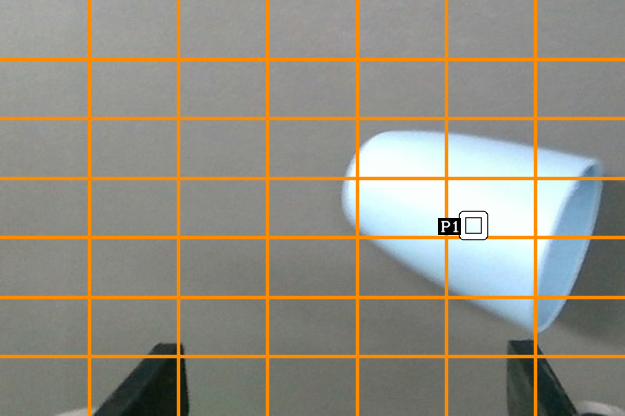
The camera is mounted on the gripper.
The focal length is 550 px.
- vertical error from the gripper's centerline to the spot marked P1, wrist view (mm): up by 34
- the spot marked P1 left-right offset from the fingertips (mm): right by 47
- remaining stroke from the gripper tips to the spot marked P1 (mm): 63
